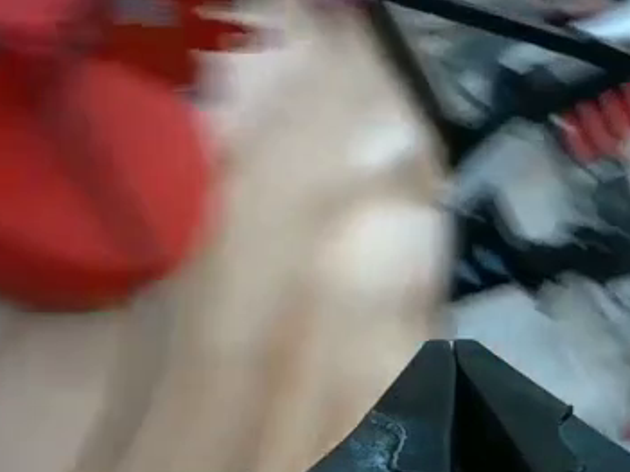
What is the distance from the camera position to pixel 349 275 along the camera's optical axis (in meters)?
0.426

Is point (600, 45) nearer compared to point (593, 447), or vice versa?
point (593, 447)

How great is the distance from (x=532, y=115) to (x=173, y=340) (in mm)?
563

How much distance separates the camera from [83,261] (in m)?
0.216

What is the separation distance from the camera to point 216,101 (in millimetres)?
368

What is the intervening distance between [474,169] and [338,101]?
237 millimetres

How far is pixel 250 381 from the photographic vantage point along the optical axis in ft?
0.981

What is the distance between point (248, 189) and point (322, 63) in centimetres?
21.8

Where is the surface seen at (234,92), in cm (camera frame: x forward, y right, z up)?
(39.1, -5.0, 9.2)

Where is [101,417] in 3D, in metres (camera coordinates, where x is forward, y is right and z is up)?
(0.226, -0.078, -0.068)

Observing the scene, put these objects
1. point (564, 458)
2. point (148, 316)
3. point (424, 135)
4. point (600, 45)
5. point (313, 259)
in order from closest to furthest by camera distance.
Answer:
point (564, 458)
point (148, 316)
point (313, 259)
point (600, 45)
point (424, 135)

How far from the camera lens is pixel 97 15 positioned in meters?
0.218

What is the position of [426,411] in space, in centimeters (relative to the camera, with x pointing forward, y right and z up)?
(7.2, 1.4, -2.2)

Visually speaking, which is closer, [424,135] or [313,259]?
[313,259]

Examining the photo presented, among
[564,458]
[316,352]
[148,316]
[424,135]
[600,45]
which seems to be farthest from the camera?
[424,135]

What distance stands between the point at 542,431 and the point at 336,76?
0.518 meters

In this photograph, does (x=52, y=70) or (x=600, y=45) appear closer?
(x=52, y=70)

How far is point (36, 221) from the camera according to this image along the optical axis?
0.686 feet

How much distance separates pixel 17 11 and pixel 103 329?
12.1 cm

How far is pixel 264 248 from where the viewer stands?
352 mm

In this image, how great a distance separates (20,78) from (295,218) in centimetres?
19.9

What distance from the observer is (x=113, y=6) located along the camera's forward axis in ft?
0.700

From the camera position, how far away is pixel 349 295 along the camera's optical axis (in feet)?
1.360
